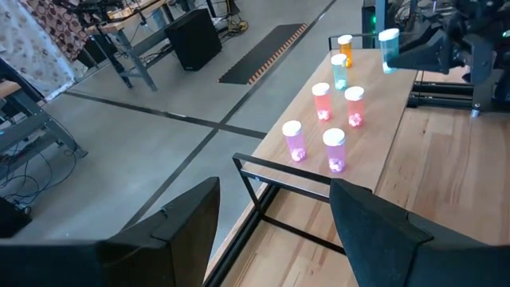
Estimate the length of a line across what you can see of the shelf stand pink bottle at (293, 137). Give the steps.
True size ≈ 6.4 cm
Opposite edges: (290, 120), (298, 161)
Apparent size = √((298 - 290)² + (161 - 120)²) = 42 px
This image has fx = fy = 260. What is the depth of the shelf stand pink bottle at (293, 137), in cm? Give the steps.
Distance = focal length × true size / apparent size = 260 × 6.4 / 42 = 39.6 cm
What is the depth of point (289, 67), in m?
2.823
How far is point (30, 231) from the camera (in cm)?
203.6
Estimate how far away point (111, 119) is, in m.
3.114
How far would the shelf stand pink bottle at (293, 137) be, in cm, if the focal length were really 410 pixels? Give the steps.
Distance = focal length × true size / apparent size = 410 × 6.4 / 42 = 62.5 cm
